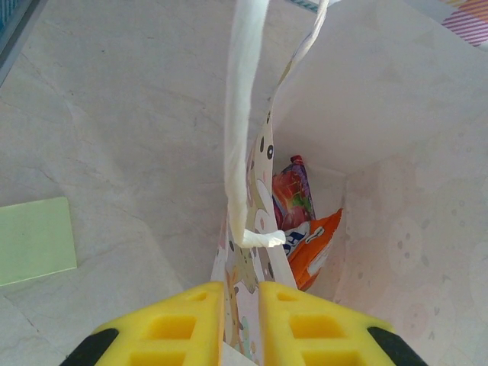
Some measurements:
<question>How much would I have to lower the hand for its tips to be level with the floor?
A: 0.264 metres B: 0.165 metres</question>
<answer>A</answer>
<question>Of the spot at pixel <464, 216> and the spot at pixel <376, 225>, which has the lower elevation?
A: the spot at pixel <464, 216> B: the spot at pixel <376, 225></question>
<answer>B</answer>
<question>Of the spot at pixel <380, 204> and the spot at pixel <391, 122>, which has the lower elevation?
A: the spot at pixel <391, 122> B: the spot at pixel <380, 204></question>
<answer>B</answer>
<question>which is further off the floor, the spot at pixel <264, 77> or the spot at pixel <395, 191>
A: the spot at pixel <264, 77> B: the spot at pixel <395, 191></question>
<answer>B</answer>
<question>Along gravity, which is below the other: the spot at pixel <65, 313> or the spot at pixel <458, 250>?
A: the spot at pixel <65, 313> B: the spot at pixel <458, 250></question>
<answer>A</answer>
